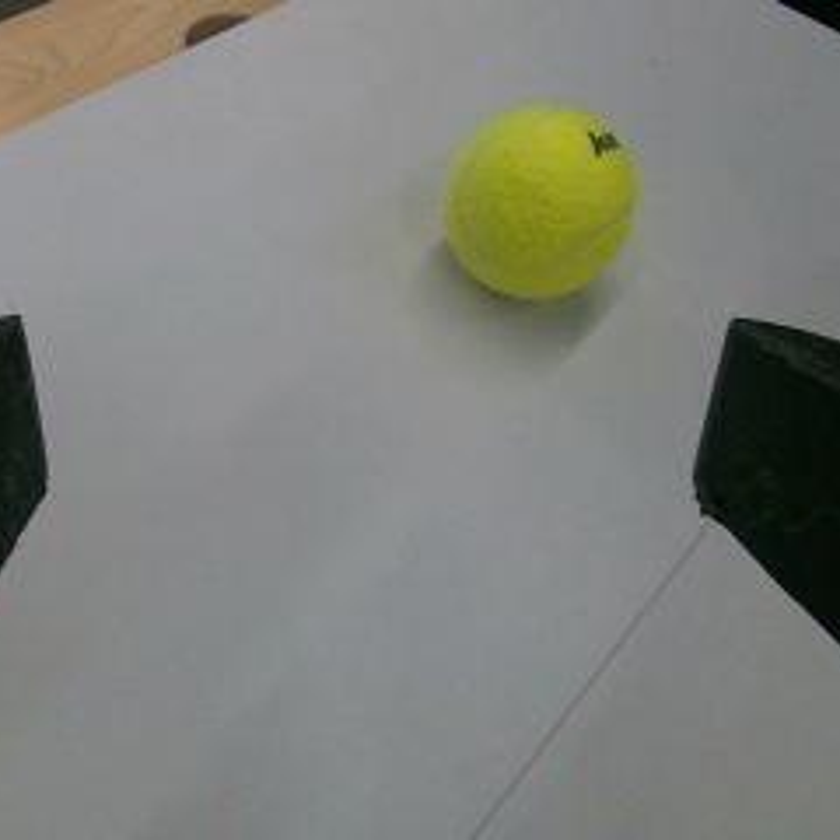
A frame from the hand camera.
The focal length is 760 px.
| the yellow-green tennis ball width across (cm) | 6 |
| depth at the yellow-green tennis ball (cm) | 24 |
